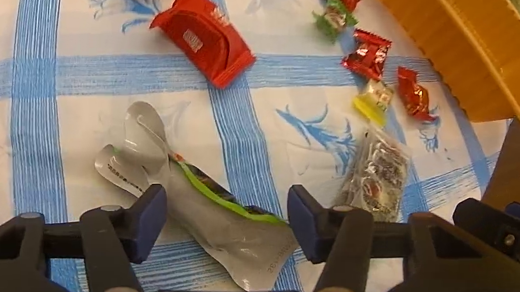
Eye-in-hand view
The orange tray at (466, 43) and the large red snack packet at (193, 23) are 0.235m apart.
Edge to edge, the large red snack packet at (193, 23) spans 0.033m.
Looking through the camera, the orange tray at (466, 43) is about 0.269m away.
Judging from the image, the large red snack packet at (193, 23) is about 0.059m long.
